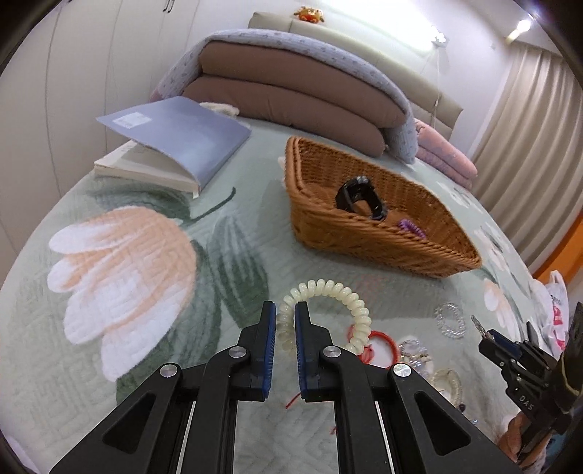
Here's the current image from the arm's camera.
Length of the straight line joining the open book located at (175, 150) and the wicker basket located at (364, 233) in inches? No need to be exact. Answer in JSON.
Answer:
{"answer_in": 9}
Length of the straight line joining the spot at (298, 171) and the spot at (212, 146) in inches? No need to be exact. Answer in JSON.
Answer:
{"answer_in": 6}
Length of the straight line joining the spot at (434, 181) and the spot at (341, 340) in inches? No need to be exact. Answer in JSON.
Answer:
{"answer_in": 36}
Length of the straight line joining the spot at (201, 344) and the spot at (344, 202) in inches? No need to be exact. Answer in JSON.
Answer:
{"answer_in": 8}
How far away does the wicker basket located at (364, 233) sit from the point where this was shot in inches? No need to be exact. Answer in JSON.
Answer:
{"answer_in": 7}
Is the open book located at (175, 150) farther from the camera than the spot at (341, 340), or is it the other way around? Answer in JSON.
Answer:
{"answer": "open book located at (175, 150)"}
